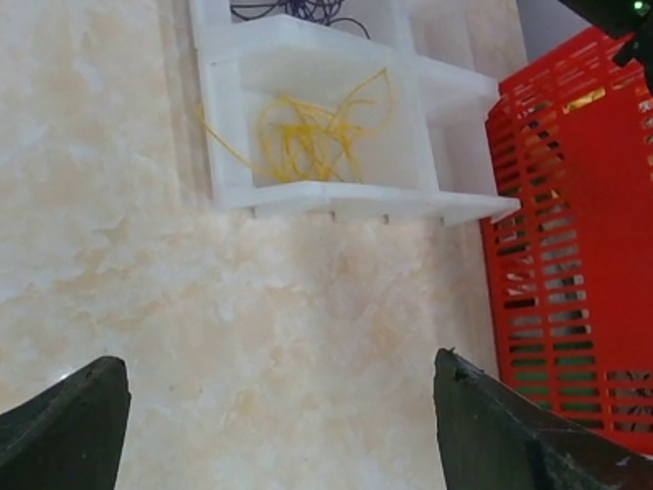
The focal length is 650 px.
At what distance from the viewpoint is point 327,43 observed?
1.620 feet

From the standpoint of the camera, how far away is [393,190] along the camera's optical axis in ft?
1.676

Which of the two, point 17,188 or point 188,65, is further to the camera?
point 188,65

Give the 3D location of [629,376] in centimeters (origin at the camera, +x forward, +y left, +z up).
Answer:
(58.5, -26.8, -11.8)

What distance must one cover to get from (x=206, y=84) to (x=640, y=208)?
0.388 metres

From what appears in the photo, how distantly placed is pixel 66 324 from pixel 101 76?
0.173 meters

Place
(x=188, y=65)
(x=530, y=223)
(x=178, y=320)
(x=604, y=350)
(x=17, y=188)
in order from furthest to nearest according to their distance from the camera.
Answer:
(x=530, y=223) → (x=604, y=350) → (x=188, y=65) → (x=178, y=320) → (x=17, y=188)

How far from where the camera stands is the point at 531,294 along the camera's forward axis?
673 millimetres

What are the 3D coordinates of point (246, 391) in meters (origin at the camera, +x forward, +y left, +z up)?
(0.464, 0.059, -0.108)

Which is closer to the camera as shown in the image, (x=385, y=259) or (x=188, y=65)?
(x=188, y=65)

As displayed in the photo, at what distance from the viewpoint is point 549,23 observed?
0.943 m

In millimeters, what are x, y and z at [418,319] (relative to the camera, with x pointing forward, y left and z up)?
(623, -87, -72)

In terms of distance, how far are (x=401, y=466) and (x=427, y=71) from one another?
0.344 m

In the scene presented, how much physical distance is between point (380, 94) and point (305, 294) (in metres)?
0.179

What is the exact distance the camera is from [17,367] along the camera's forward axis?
13.96 inches

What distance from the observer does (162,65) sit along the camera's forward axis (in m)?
0.477

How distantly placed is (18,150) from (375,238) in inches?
12.76

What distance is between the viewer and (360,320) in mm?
566

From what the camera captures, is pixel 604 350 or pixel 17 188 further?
pixel 604 350

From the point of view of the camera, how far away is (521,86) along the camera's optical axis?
0.705 meters

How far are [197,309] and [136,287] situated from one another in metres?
0.049

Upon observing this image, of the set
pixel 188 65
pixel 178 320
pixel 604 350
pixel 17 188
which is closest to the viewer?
pixel 17 188

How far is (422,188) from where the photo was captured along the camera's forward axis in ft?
1.758
